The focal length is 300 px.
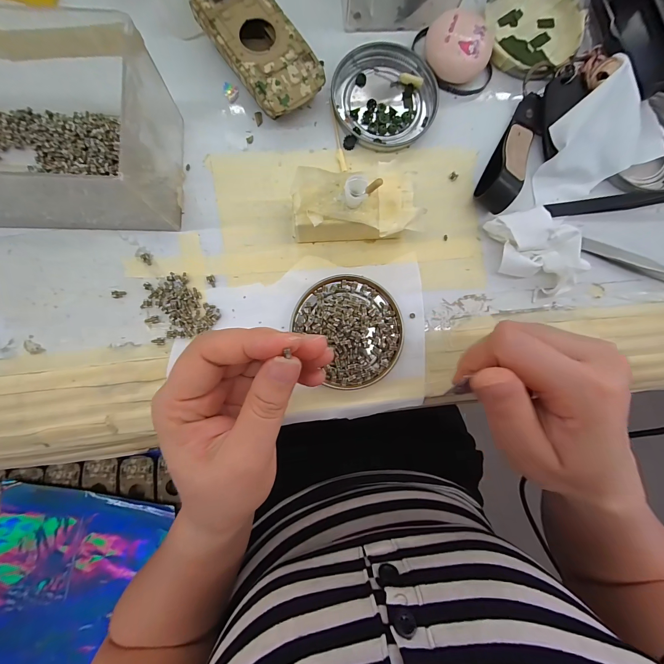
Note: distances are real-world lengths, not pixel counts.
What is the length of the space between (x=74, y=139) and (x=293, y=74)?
159mm

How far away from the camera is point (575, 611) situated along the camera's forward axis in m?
0.168

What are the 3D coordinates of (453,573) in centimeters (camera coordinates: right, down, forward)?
(7.3, 14.6, 18.3)

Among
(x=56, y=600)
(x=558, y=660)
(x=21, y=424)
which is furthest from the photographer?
(x=56, y=600)

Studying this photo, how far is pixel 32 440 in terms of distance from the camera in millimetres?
204

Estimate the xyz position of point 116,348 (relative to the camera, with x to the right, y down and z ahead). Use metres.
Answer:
(-0.152, 0.012, 0.213)

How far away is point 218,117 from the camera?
0.226m

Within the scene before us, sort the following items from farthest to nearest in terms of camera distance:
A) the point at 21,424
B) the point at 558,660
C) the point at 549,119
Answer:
the point at 549,119 > the point at 21,424 > the point at 558,660

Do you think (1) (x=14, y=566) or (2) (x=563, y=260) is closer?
(2) (x=563, y=260)

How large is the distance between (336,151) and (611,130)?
209 millimetres

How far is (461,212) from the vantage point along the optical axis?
233 millimetres

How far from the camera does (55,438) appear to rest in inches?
8.10

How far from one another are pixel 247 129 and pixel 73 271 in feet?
0.533

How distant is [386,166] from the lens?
0.649 feet

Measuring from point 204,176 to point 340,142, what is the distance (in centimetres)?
10.5

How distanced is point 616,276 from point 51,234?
16.81 inches

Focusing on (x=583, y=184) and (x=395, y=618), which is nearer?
(x=395, y=618)

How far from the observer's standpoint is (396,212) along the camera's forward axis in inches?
7.70

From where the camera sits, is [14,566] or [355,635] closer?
[355,635]

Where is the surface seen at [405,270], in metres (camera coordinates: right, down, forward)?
(0.055, -0.047, 0.228)

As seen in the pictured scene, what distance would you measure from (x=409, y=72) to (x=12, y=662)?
0.904 m

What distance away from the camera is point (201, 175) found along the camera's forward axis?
0.223m

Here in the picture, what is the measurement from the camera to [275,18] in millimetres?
208
